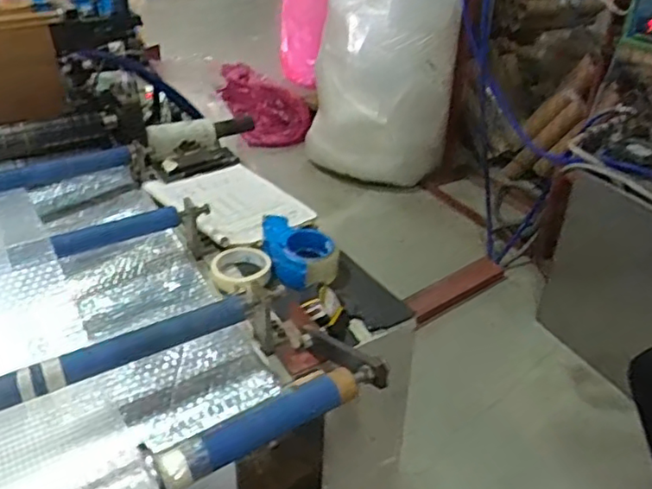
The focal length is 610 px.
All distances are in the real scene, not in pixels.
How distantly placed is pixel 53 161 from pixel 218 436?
80.0 centimetres

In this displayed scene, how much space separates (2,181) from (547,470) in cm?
150.8

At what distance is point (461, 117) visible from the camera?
8.889 ft

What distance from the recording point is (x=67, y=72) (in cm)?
129.9

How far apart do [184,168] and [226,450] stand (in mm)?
808

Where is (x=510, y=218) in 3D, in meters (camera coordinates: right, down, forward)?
(0.803, -0.115, 2.614)

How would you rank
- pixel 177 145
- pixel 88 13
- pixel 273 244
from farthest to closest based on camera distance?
pixel 177 145, pixel 88 13, pixel 273 244

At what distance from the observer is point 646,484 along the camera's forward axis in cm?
121.0

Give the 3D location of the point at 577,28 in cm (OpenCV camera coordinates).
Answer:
(98.8, -84.7, 234.1)

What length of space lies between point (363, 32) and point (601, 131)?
42.29 inches

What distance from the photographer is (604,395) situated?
6.082 feet

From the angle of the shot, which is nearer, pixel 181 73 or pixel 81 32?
pixel 81 32

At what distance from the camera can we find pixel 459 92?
2.78 m

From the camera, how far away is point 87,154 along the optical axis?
4.019 feet

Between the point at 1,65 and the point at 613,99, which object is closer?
the point at 1,65

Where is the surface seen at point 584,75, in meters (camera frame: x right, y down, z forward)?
(1.026, -0.670, 2.369)

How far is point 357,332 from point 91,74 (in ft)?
2.83

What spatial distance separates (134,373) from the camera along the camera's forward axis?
0.80 metres

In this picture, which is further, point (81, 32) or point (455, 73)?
point (455, 73)

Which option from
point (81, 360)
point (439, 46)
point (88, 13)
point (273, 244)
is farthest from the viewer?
point (439, 46)

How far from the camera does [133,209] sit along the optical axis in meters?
1.14

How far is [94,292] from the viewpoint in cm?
94.4

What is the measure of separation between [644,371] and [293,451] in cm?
67.9
